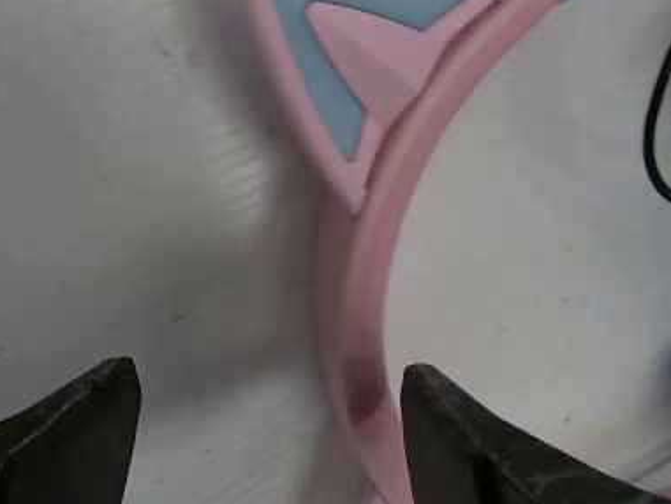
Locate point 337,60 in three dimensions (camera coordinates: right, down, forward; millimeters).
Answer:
(0, -34, 126)

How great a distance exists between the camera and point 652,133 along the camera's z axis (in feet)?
0.627

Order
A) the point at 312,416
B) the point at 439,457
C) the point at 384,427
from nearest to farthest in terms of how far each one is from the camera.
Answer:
the point at 439,457 < the point at 384,427 < the point at 312,416

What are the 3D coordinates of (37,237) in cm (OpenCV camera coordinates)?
(-6.2, -0.3, 14.0)

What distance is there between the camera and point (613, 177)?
0.647 feet

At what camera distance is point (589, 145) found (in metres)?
0.191

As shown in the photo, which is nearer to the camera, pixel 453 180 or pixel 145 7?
pixel 145 7

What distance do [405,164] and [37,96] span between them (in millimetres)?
72

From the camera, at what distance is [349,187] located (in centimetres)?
13.3

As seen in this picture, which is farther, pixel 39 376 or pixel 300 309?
pixel 300 309

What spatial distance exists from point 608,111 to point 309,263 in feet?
0.298

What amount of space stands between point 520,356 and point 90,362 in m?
0.121

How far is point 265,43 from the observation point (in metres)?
0.124

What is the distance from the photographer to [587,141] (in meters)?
0.190

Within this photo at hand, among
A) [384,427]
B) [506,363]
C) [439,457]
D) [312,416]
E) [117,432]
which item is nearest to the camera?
[439,457]

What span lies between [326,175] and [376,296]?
28 millimetres

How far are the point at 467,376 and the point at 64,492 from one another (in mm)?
123

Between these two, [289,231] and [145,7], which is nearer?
[145,7]

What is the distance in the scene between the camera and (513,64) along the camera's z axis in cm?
17.4

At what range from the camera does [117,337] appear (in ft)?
0.502

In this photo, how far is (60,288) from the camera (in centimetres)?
14.5

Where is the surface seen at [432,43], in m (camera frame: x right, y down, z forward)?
(0.017, -0.038, 0.129)

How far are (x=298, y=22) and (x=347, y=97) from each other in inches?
0.62
